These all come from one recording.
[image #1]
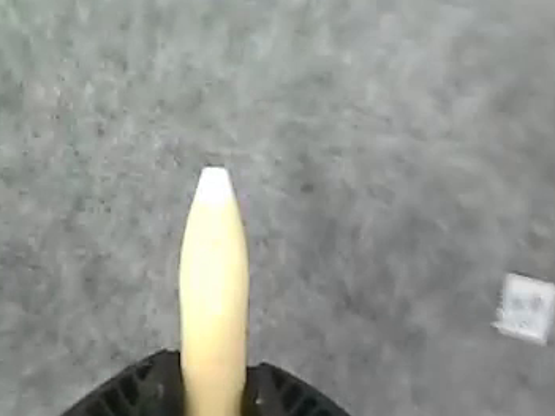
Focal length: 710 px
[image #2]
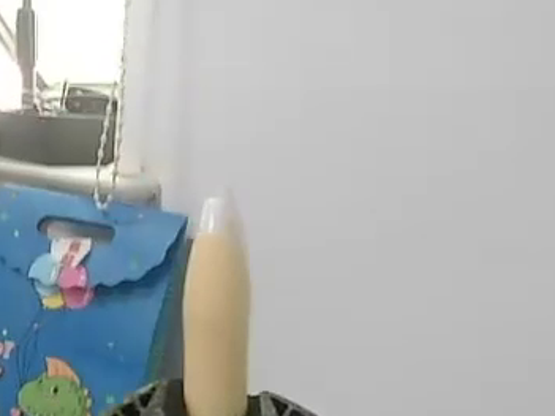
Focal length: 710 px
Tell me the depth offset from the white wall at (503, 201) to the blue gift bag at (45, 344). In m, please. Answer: 0.139m.
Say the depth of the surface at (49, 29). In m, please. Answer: 0.912m.
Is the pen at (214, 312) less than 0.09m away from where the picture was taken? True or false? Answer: False.
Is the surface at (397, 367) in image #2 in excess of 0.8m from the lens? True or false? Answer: False.
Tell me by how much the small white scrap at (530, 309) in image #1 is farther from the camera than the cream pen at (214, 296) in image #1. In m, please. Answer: 0.044m.
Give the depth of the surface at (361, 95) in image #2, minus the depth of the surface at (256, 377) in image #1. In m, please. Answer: 0.372m.
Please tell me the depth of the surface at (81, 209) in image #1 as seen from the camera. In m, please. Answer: 0.150m.
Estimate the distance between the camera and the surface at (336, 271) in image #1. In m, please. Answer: 0.159m.
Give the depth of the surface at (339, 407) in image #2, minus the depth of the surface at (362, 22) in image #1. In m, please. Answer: 0.349m.
